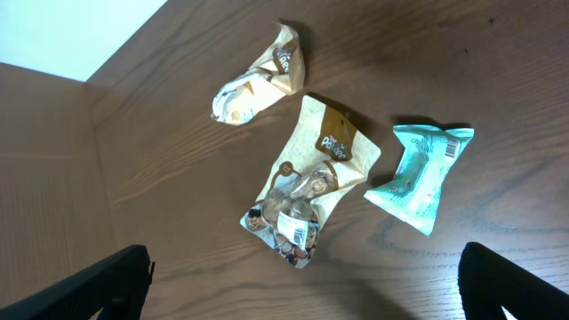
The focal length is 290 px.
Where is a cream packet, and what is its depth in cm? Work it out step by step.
Pixel: (253, 80)
Edge pixels: (229, 124), (300, 45)
Apparent size = √((300 − 229)² + (124 − 45)²) = 106 px
True size ≈ 16.2 cm
Depth = focal length × true size / apparent size = 290 × 16.2 / 106 = 44.3 cm
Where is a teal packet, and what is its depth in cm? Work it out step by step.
Pixel: (419, 173)
Edge pixels: (396, 217), (435, 126)
Apparent size = √((435 − 396)² + (217 − 126)²) = 99 px
True size ≈ 11.4 cm
Depth = focal length × true size / apparent size = 290 × 11.4 / 99 = 33.4 cm
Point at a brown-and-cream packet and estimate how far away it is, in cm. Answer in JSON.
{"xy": [310, 181], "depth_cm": 39.1}
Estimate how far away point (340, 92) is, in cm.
40.8
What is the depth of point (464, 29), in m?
0.335
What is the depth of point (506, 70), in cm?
31.5
